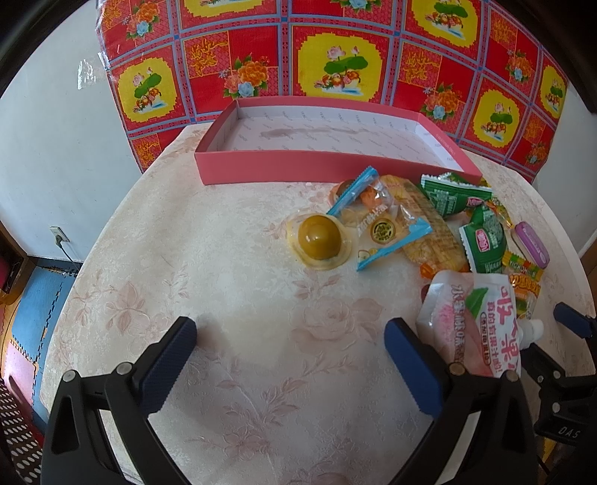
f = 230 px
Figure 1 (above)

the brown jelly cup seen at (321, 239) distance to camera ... 131 mm
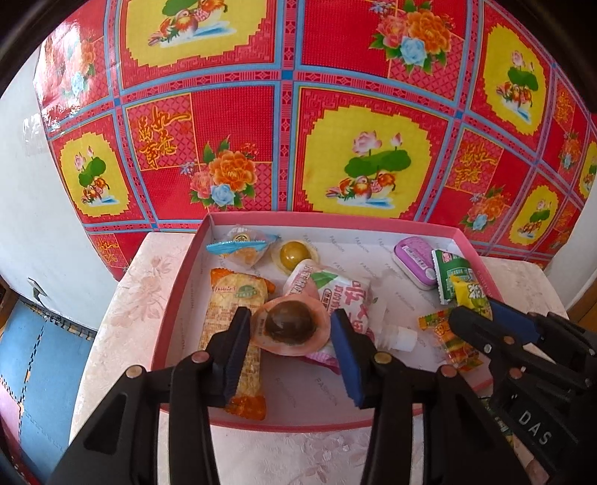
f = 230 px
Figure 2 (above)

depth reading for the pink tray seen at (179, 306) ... 147 mm
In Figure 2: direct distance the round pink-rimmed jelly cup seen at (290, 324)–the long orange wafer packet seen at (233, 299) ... 53 mm
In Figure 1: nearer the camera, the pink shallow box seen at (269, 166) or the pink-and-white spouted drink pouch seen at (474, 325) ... The pink-and-white spouted drink pouch
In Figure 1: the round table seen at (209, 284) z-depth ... 129 mm
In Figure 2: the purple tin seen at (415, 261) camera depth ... 192 mm
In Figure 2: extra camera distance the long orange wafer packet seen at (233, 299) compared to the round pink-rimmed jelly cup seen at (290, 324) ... 36 mm
